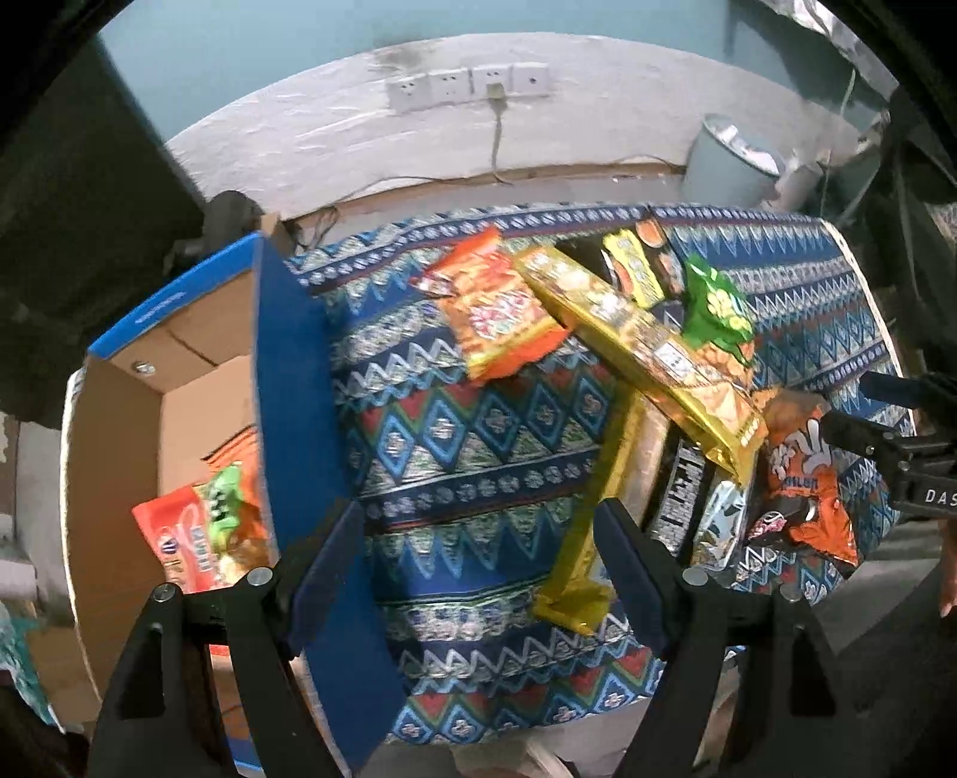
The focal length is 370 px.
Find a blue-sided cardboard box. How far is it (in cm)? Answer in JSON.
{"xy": [227, 349], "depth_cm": 27.2}
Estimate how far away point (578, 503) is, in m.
0.23
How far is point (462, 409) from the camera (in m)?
0.24
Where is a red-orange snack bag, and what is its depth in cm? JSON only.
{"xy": [500, 322], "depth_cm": 22.5}
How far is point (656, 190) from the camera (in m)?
0.80
